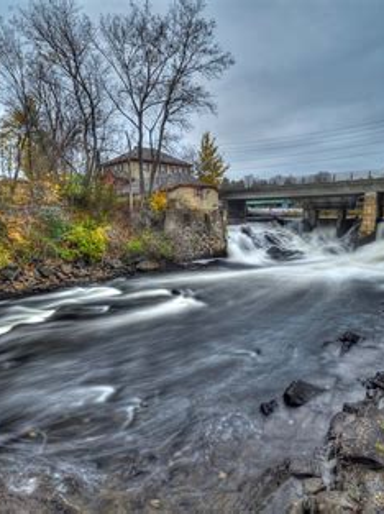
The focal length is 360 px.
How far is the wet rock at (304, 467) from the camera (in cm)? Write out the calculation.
Edges: (288, 467), (320, 467)
Real size ≈ 32.1 cm
Size in the image = 320 - 288 = 32 px
Depth = focal length · real size / size in the image = 360 · 32.1 / 32 = 361.1 cm
